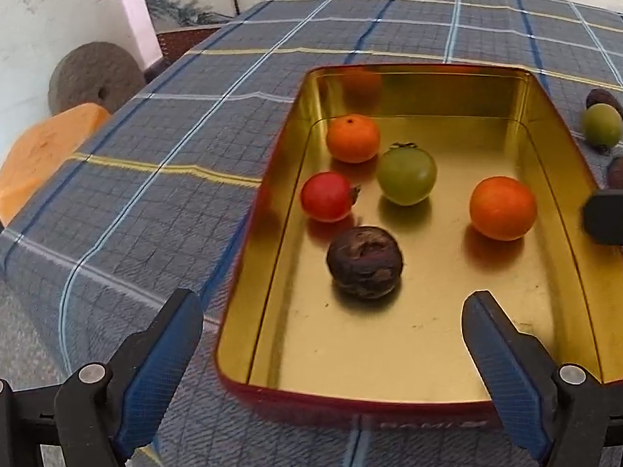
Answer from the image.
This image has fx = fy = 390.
(1) which is deeper the orange fruit @ (501, 207) or the green fruit @ (407, 170)
Solution: The green fruit, by depth.
(2) Looking at the dark brown fruit @ (365, 258), how wide is it?
Solution: The dark brown fruit @ (365, 258): about 36 millimetres.
(3) 20 millimetres of clearance, enough for the green fruit @ (407, 170)?
Solution: no
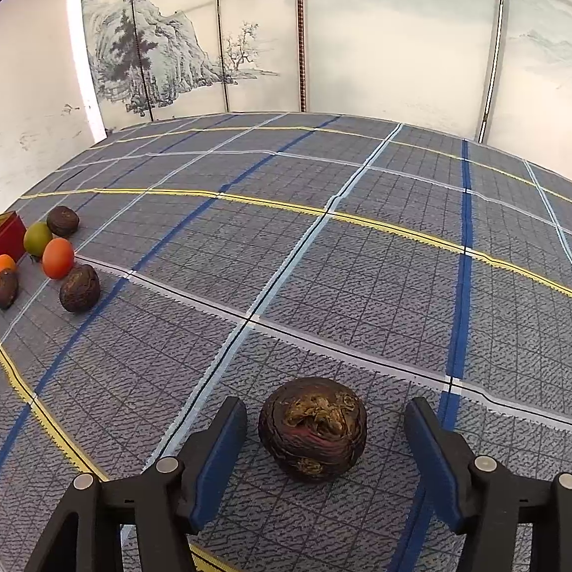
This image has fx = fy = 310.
(4) Looking at the dark wrinkled fruit @ (311, 422), how wide is it?
Solution: The dark wrinkled fruit @ (311, 422): about 36 millimetres.
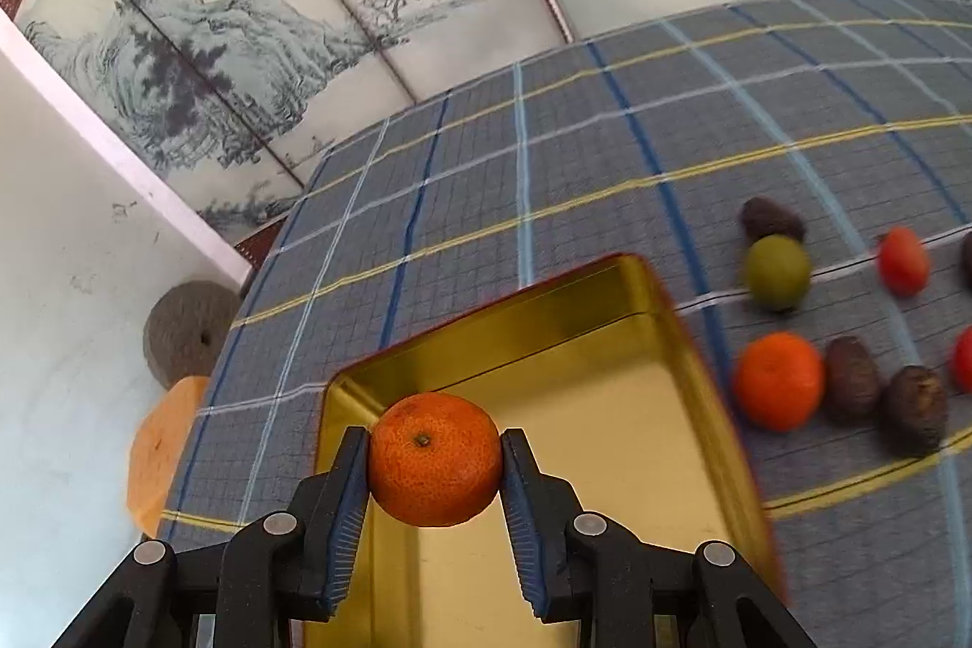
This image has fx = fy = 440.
(5) Looking at the orange fruit @ (436, 449), how wide is it?
Solution: The orange fruit @ (436, 449): about 33 millimetres.
